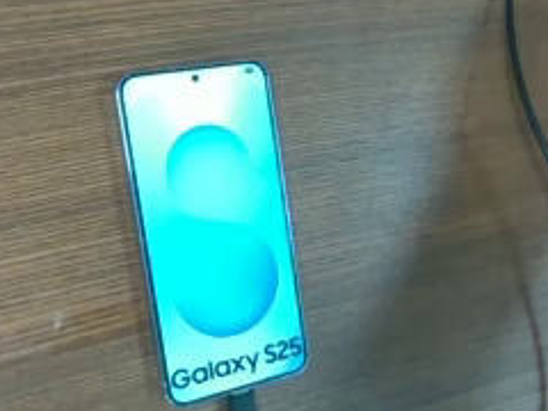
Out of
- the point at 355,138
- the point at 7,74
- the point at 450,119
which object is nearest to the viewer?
the point at 7,74

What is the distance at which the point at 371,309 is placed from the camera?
1.236 feet

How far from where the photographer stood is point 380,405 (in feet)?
1.251

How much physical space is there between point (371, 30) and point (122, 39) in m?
0.128

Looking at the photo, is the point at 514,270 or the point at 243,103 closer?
the point at 243,103

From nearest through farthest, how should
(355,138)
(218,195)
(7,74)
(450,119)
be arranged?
(7,74) → (218,195) → (355,138) → (450,119)

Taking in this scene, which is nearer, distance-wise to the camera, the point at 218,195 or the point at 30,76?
the point at 30,76

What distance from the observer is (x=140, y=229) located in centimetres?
31.8

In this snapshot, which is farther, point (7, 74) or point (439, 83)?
point (439, 83)

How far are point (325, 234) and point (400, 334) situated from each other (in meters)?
0.069

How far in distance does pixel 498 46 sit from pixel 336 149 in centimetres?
11.9

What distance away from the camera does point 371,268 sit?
0.376 m

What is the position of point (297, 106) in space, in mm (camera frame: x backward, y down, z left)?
(-355, -48, -11)

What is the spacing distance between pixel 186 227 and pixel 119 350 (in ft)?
0.198

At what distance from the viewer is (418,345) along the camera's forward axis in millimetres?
390

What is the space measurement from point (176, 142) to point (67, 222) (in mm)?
57

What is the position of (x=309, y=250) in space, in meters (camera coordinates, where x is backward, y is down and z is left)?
(-0.360, 0.021, -0.017)

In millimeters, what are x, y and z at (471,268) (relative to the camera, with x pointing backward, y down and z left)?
(-404, 34, -106)

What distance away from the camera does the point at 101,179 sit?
0.314 metres

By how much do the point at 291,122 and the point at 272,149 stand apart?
2.3 cm

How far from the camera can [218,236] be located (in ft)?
1.080

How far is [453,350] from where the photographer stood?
40.0 centimetres

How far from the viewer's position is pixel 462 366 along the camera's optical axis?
404mm
